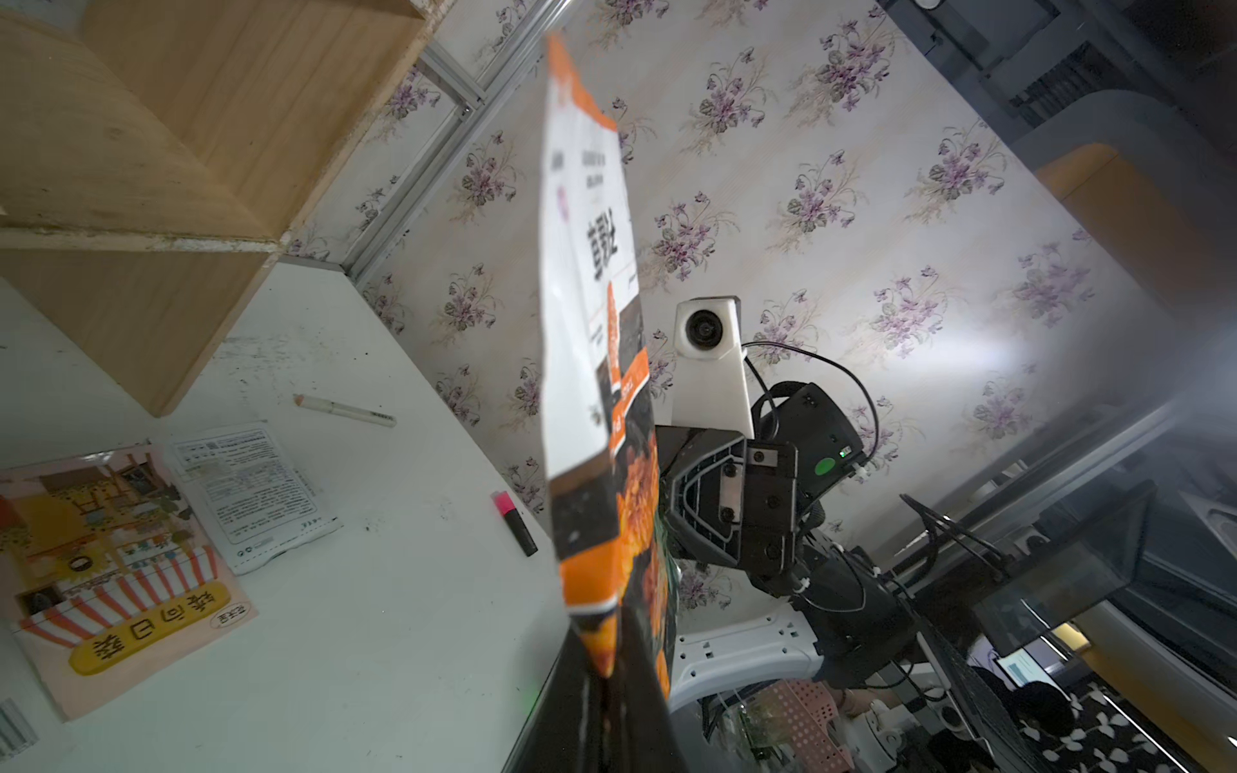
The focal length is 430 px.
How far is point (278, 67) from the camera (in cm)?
32.4
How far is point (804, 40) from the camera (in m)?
0.703
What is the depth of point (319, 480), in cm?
49.1
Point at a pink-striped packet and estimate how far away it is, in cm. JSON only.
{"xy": [113, 570], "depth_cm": 31.7}
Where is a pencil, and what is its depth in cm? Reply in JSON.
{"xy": [345, 409], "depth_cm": 58.1}
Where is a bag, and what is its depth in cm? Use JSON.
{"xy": [589, 335], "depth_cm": 7.5}
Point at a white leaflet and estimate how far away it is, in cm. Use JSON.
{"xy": [254, 496], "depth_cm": 42.5}
